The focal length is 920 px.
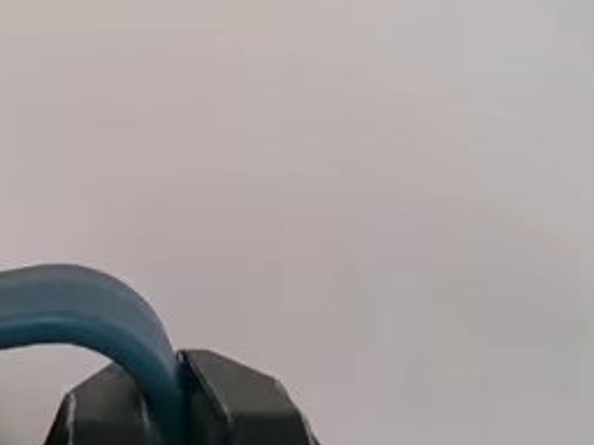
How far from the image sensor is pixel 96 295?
0.289 ft

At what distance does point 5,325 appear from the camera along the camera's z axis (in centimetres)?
8.3

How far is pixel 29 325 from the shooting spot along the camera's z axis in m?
0.083

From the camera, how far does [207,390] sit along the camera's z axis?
83 millimetres

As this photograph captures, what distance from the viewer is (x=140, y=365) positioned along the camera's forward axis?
0.270 feet

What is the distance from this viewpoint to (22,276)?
9.4 cm

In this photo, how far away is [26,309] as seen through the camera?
3.30 inches
